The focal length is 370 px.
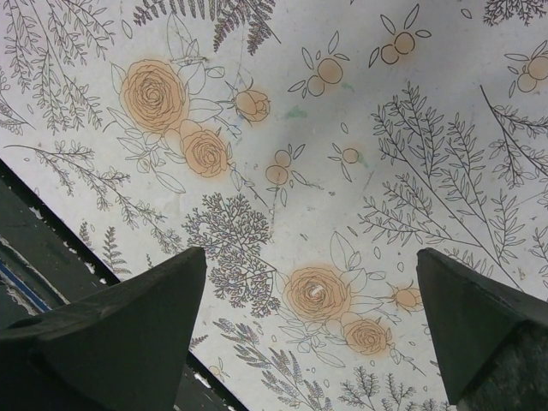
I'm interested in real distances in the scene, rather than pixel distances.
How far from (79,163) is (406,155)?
0.644ft

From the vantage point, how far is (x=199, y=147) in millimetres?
216

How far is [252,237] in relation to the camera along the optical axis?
22.5 centimetres

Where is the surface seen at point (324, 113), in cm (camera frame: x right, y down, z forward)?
(2.6, -4.7, 18.9)

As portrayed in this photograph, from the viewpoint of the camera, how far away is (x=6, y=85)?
0.780ft

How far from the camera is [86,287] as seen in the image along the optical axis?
0.28 metres

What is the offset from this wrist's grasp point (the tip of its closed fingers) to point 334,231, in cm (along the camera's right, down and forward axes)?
(2.0, -0.4, 6.1)

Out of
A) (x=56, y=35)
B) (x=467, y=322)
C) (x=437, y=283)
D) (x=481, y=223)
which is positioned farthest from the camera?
(x=56, y=35)

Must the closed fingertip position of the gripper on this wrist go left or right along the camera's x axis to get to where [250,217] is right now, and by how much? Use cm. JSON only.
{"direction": "left", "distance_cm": 2.8}

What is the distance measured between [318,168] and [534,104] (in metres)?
0.11

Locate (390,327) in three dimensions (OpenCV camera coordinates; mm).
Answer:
(72, 75, 220)

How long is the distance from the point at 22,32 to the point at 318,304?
23.0cm

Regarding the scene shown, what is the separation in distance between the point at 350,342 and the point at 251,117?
15.0 cm

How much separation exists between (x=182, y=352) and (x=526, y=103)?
0.588 ft

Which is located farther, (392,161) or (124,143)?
(124,143)

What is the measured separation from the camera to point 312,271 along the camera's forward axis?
22.1 cm

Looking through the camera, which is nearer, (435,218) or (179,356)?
(179,356)

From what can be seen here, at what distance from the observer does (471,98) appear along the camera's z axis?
0.547ft

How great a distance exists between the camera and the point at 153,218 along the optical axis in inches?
9.48

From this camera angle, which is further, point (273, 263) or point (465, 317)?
point (273, 263)

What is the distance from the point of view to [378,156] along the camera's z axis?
0.19m

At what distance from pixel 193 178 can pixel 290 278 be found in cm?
8.3

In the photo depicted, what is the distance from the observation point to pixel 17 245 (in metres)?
0.28

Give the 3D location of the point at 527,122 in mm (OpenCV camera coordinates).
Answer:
(119, -39, 163)

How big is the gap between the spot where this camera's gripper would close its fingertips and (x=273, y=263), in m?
0.08

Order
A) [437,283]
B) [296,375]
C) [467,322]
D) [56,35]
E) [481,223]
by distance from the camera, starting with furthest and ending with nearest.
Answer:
[296,375], [56,35], [481,223], [437,283], [467,322]

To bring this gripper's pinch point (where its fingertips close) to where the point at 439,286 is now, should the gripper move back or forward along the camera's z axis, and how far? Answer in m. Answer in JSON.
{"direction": "back", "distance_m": 0.031}
